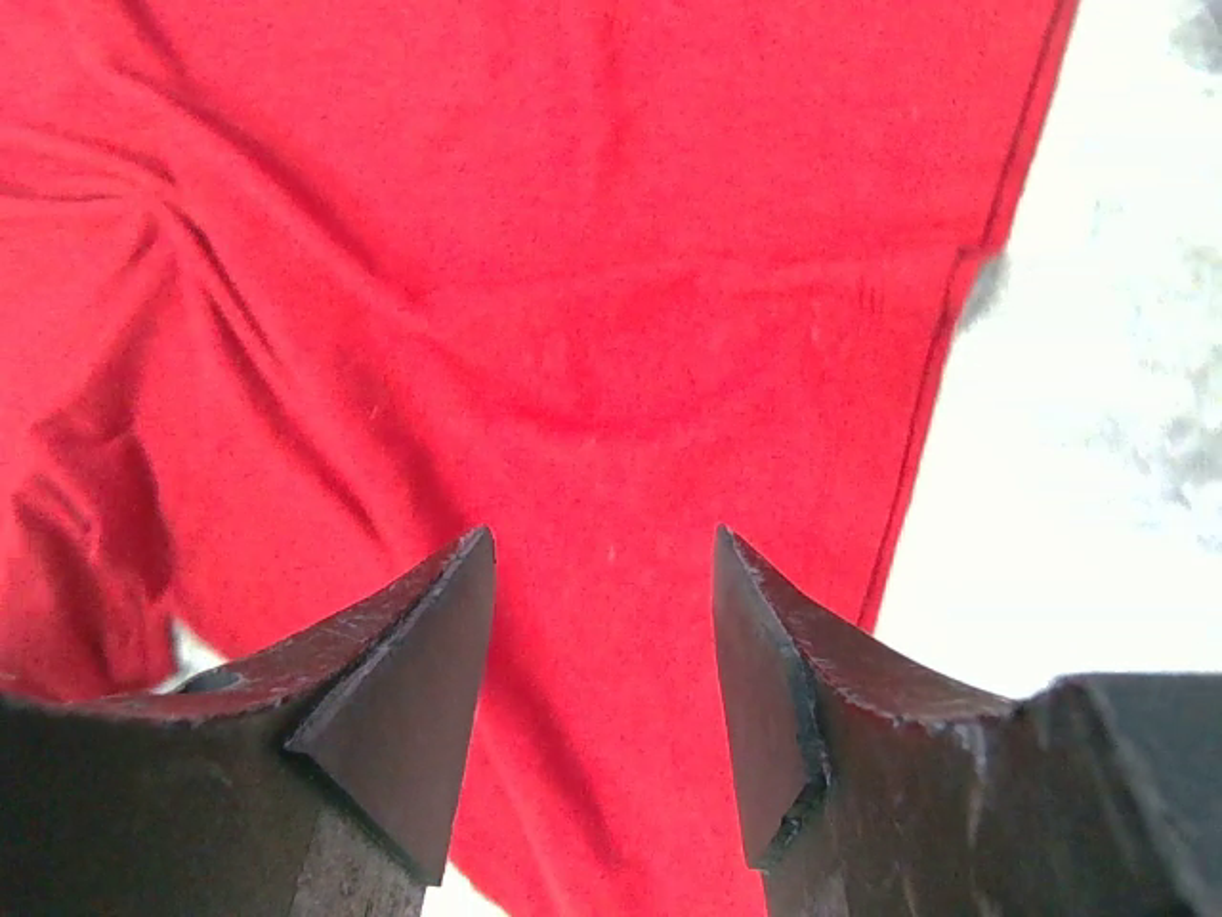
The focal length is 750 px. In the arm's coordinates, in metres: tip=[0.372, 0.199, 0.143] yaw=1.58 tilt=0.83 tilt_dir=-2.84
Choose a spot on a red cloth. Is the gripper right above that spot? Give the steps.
Red cloth: pixel (371, 277)
Where the gripper would land: (725, 472)
Gap right in the image ~ -0.143 m
Gap up in the image ~ 0.075 m
Image right, in the arm's axes = (cos(yaw), sin(yaw)) = (cos(1.58), sin(1.58)) = (-0.009, 1.000)
Image up, in the arm's axes = (-sin(yaw), cos(yaw)) = (-1.000, -0.009)
Move = gap right * image right + gap up * image up = -0.143 * (-0.009, 1.000) + 0.075 * (-1.000, -0.009) = (-0.074, -0.144) m
Target = tip + move = (0.372, 0.199) + (-0.074, -0.144) = (0.298, 0.055) m
Distance to move = sqrt((-0.074)**2 + (-0.144)**2) = 0.162 m
Lined up (within 0.02 m)? 0.162 >= 0.02, so no
